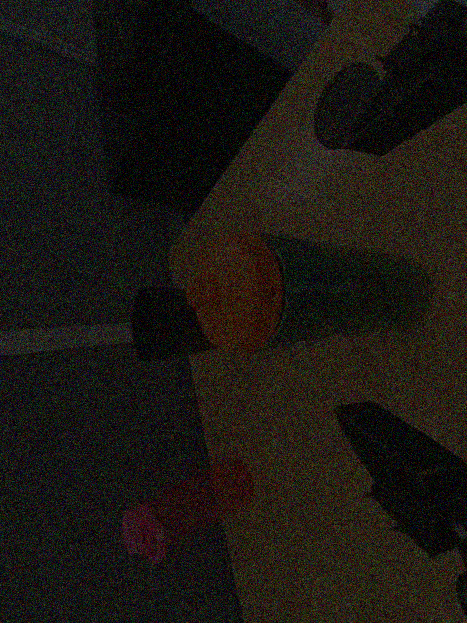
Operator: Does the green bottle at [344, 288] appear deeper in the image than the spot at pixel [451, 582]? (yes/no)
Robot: No.
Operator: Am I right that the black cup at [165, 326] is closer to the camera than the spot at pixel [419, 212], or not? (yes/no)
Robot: No.
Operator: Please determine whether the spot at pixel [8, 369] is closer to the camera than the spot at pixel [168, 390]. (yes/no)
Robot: Yes.
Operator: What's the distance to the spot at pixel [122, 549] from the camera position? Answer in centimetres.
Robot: Around 52.9 cm.
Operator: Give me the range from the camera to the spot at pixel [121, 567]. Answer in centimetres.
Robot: Around 52.0 cm.
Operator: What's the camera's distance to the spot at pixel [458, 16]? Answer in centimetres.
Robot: Around 8.5 cm.
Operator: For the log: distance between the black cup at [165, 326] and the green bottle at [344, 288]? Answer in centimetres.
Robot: Around 22.0 cm.
